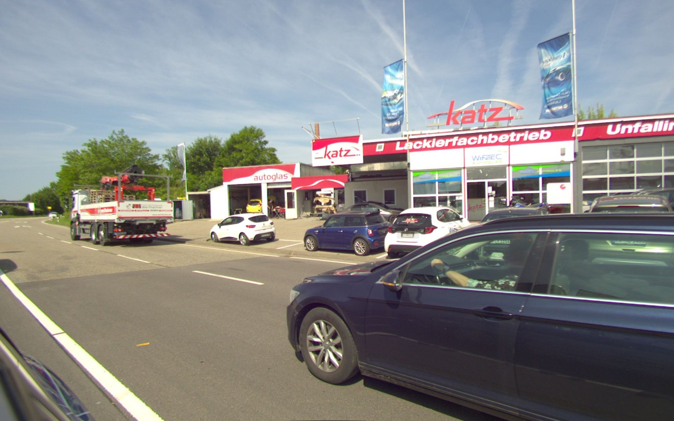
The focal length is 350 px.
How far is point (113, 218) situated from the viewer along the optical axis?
1600 centimetres

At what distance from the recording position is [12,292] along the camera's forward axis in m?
6.77

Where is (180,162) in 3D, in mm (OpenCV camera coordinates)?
(-15696, -4720, 36323)

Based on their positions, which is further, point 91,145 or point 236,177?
point 91,145

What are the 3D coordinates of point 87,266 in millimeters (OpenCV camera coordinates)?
(-7260, 1661, 10418)

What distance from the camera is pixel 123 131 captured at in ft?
162

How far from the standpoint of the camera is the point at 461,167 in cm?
1785

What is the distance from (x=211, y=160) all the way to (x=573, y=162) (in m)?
40.3

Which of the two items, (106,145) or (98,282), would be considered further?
(106,145)

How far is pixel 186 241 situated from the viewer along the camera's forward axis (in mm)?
18662

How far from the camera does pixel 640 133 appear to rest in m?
15.4

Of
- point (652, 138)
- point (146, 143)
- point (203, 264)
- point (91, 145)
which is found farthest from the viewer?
point (146, 143)

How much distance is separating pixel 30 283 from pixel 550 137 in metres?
19.7

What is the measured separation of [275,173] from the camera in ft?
104

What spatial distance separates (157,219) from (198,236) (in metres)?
6.08

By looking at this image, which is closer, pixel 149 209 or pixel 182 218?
pixel 149 209

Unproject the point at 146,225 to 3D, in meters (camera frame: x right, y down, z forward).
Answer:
(-8.21, 0.70, 15.54)

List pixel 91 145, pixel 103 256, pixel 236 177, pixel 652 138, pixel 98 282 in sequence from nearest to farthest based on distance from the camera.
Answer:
pixel 98 282, pixel 103 256, pixel 652 138, pixel 236 177, pixel 91 145

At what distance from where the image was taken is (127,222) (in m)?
14.9

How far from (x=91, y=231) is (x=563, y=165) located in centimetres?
2436

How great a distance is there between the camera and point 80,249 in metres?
16.1

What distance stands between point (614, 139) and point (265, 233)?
16.4 meters

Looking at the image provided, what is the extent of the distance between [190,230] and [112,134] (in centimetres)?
3143
